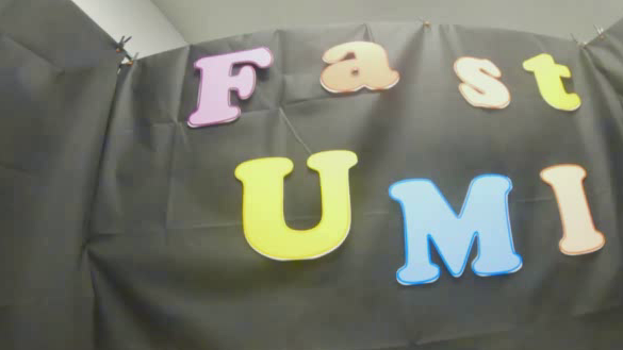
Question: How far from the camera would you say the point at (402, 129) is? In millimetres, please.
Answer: The camera is 1049 mm from the point at (402, 129).

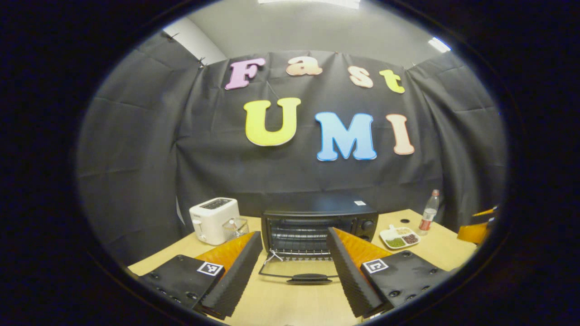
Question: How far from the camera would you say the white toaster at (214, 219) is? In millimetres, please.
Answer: The camera is 449 mm from the white toaster at (214, 219).

